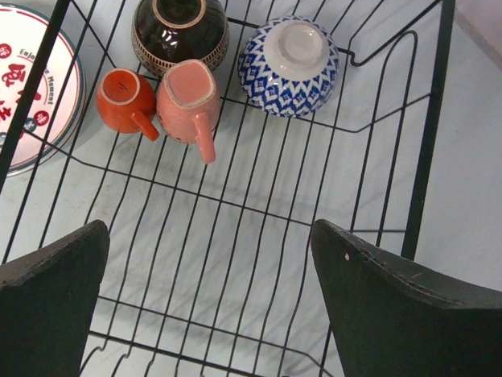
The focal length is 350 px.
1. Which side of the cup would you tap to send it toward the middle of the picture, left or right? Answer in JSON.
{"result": "left"}
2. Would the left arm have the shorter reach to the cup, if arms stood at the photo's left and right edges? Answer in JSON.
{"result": "yes"}
